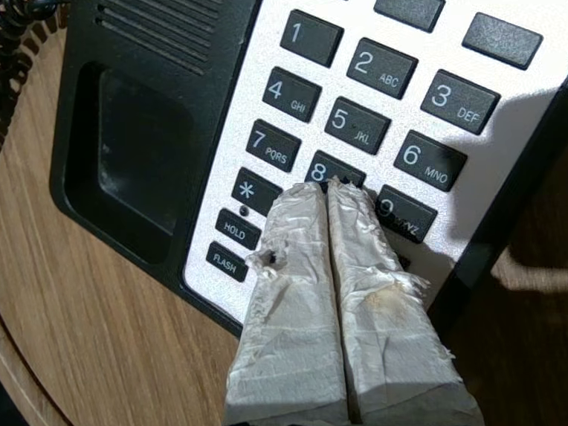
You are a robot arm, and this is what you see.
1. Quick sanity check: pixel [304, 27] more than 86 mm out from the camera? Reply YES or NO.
YES
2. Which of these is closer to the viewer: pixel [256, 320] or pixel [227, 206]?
pixel [256, 320]
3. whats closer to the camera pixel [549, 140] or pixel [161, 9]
pixel [549, 140]
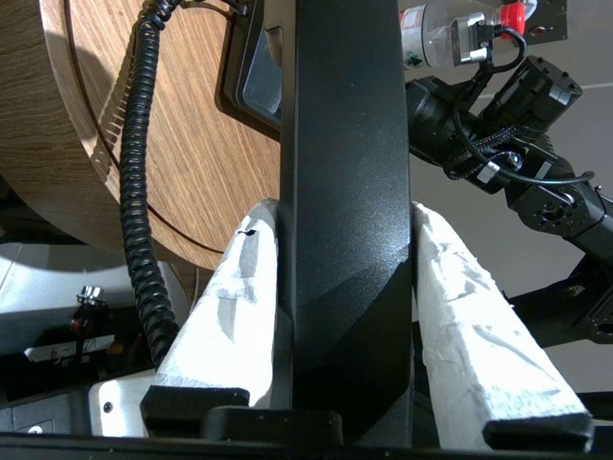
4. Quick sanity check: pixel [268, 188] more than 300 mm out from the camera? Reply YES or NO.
YES
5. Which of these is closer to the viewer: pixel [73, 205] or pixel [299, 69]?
pixel [299, 69]
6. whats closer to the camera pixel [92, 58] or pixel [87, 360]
pixel [92, 58]
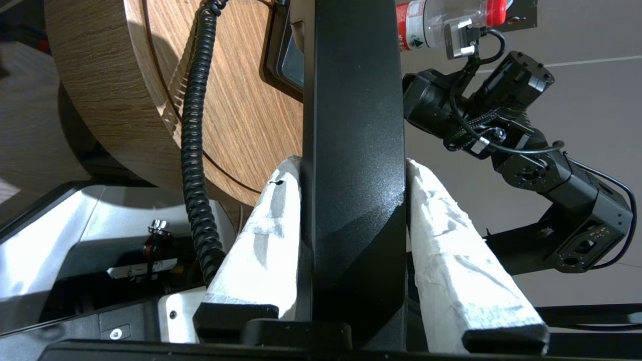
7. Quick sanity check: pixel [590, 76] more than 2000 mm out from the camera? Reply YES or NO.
NO
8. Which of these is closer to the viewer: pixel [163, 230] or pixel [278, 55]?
pixel [278, 55]
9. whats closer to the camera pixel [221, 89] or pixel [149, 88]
pixel [149, 88]
